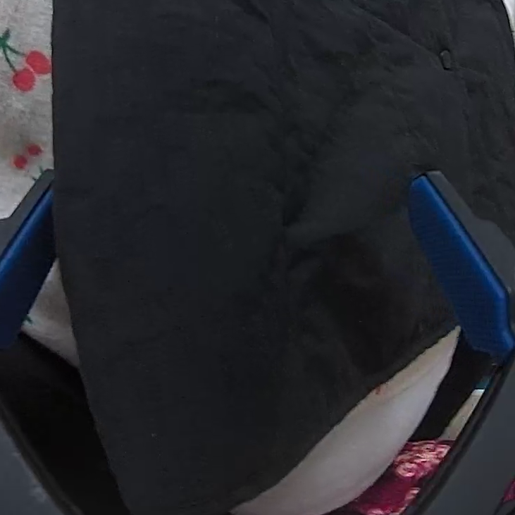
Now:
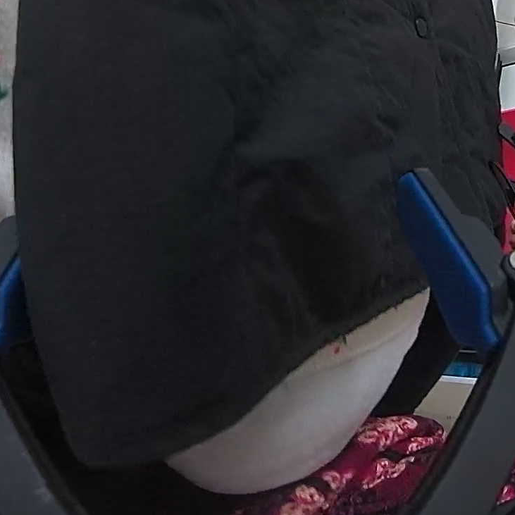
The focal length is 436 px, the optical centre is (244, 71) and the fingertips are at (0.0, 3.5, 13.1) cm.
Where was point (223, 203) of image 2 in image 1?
[273, 298]
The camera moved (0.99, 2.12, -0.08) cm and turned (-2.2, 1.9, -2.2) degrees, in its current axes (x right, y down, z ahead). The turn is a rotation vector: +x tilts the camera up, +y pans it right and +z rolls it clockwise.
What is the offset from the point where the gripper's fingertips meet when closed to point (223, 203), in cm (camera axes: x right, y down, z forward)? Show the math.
Same point in image 1: (273, 298)
Lens distortion: too large to triangulate
Estimated depth ≈ 12.8 cm
Right of the camera = (x - centre x) × depth / focal length = (223 - 244) × 12.8 / 436 = -0.6 cm
Down from the camera = (y - centre y) × depth / focal length = (203 - 71) × 12.8 / 436 = 3.9 cm
Offset = (right, down, depth) - fingertips = (-0.6, 3.9, 12.8) - (0.0, 3.5, 13.1) = (-0.6, 0.4, -0.3) cm
Would the fingertips close on that exact spot? yes
